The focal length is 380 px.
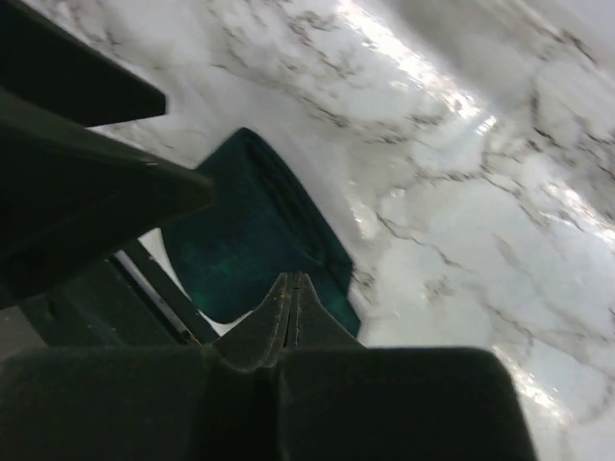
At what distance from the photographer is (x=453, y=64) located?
19.3 cm

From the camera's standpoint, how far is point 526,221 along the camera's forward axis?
19.2 cm

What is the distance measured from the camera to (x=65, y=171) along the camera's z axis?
113mm

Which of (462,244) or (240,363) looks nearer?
(240,363)

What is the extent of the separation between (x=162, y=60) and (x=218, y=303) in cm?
17.6

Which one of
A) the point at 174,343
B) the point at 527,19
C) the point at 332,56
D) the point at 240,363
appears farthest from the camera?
the point at 174,343

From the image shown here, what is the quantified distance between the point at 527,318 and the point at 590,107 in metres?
0.108

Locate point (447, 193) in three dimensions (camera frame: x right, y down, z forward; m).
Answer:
(0.074, -0.021, 0.204)

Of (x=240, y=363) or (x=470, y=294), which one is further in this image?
(x=470, y=294)

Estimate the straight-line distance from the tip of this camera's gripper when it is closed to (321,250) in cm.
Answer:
7.2

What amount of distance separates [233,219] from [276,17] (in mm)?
127

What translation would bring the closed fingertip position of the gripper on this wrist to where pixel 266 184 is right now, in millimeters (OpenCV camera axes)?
(-17, -45, 53)

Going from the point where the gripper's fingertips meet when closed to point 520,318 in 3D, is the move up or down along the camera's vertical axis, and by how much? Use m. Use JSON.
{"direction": "down", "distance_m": 0.026}

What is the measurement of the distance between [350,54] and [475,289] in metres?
0.148

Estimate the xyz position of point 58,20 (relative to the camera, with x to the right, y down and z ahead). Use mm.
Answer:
(-196, -165, 290)

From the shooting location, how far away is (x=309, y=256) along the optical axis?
19.4cm

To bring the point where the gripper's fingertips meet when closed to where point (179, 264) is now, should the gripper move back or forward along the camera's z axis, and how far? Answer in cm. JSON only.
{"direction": "forward", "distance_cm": 5.3}

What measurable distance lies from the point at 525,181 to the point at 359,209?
87 mm

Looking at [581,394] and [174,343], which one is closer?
[581,394]

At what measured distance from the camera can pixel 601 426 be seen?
0.194m

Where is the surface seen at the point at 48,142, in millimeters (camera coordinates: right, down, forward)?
(-71, -25, 102)

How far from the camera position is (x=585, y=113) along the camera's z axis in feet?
0.574

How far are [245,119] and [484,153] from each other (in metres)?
0.144

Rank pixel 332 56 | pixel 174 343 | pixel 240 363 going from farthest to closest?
1. pixel 174 343
2. pixel 332 56
3. pixel 240 363

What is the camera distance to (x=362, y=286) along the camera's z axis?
23.1 cm

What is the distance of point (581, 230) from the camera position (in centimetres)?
18.3

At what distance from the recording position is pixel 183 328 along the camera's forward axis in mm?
296
